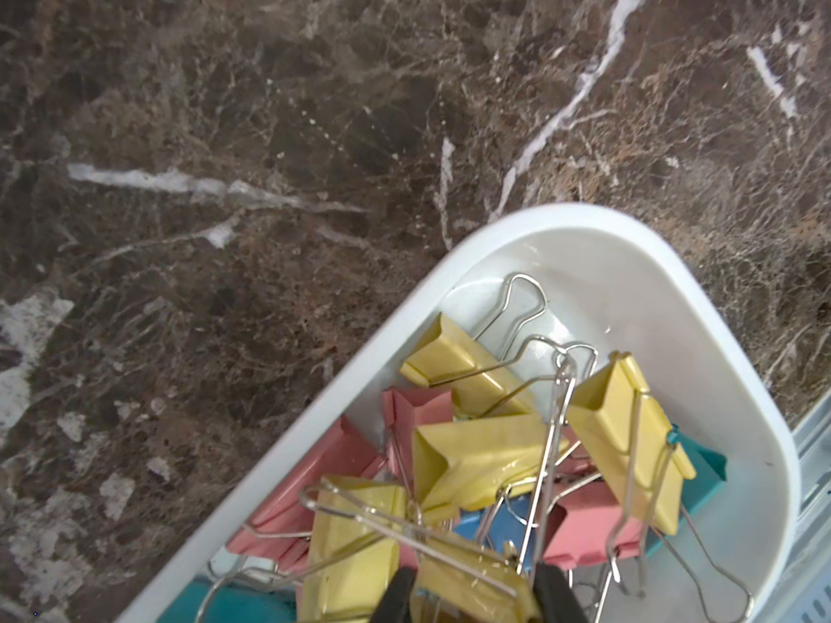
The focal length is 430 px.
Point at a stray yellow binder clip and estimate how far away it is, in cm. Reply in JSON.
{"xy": [468, 456], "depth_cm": 12.3}
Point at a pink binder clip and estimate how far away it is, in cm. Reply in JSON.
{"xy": [587, 512], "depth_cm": 13.8}
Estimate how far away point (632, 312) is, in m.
0.15
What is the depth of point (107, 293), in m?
0.13
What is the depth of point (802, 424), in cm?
23.6
